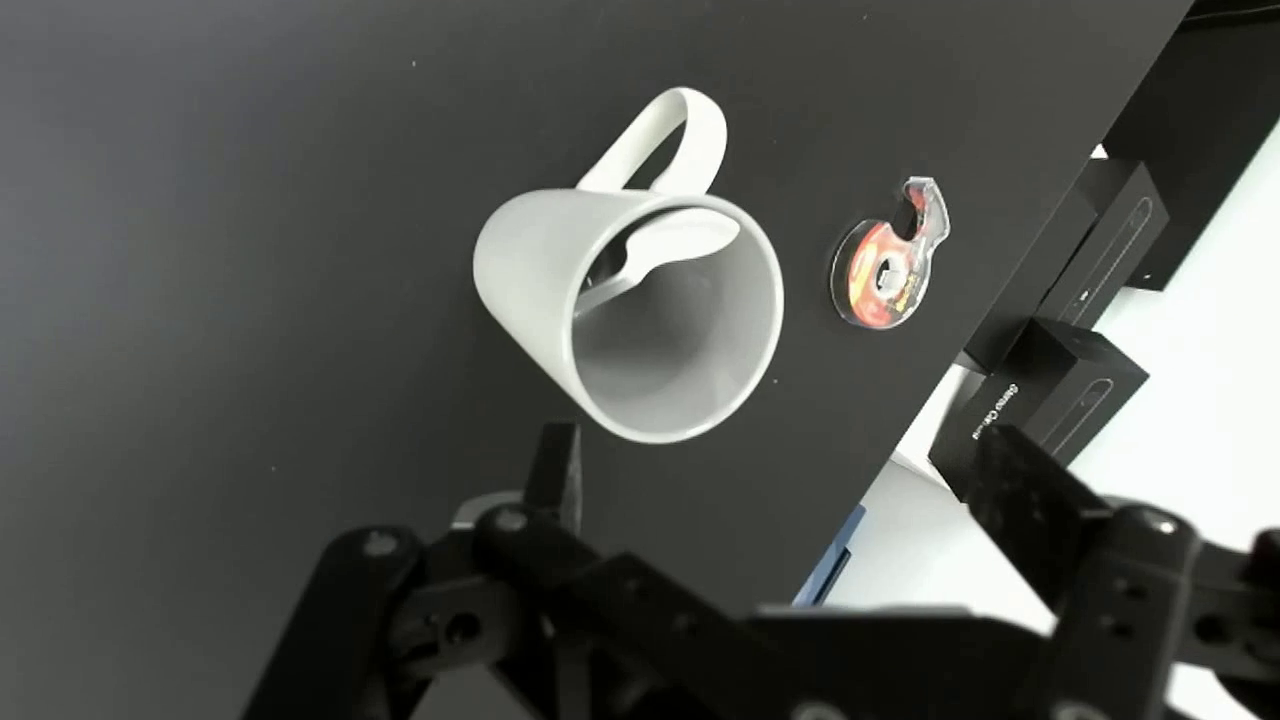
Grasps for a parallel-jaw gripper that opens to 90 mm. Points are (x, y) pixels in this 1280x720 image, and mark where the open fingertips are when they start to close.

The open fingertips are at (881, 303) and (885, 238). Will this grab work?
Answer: No

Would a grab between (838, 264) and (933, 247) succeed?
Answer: No

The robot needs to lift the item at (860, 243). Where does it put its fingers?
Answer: [[877, 334], [889, 204]]

